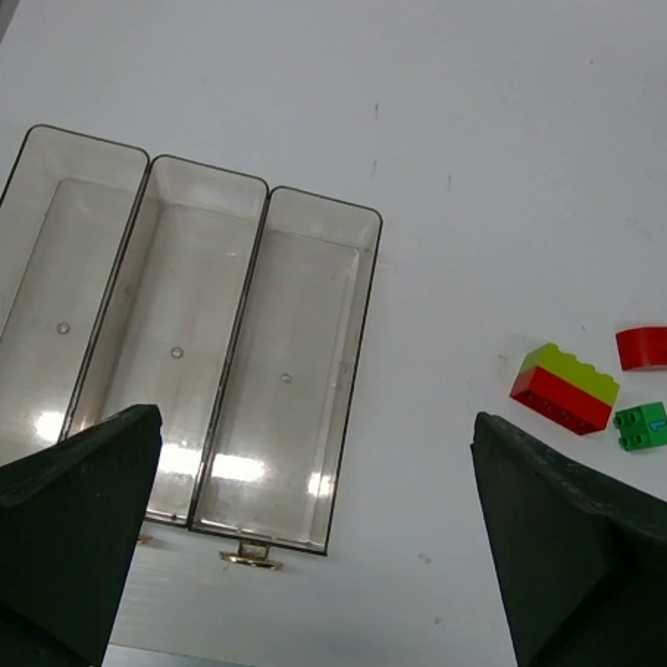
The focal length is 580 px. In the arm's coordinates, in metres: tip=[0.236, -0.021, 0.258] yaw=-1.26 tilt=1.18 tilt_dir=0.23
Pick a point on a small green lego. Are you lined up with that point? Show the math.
Small green lego: at (645, 426)
Where the gripper would land if lowered straight down: (259, 488)
Error right in the image ≈ 0.275 m
Error up in the image ≈ 0.046 m
Image right, in the arm's axes = (cos(yaw), sin(yaw)) = (cos(-1.26), sin(-1.26)) = (0.306, -0.952)
Image up, in the arm's axes = (-sin(yaw), cos(yaw)) = (0.952, 0.306)
Move = error right · image right + error up · image up = 0.275 · (0.306, -0.952) + 0.046 · (0.952, 0.306) = (0.128, -0.248) m
Target = tip + move = (0.236, -0.021) + (0.128, -0.248) = (0.364, -0.269) m
Distance to move = √(0.128² + (-0.248)²) = 0.279 m
Lined up (within 0.02 m)? 0.279 ≥ 0.02, so no
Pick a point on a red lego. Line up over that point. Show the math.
Red lego: at (651, 345)
Where the gripper would land if lowered straight down: (259, 488)
Error right in the image ≈ 0.298 m
Error up in the image ≈ 0.111 m
Image right, in the arm's axes = (cos(yaw), sin(yaw)) = (cos(-1.26), sin(-1.26)) = (0.306, -0.952)
Image up, in the arm's axes = (-sin(yaw), cos(yaw)) = (0.952, 0.306)
Move = error right · image right + error up · image up = 0.298 · (0.306, -0.952) + 0.111 · (0.952, 0.306) = (0.197, -0.250) m
Target = tip + move = (0.236, -0.021) + (0.197, -0.250) = (0.433, -0.271) m
Distance to move = √(0.197² + (-0.250)²) = 0.318 m
Lined up before the move (within 0.02 m)? 0.318 ≥ 0.02, so no
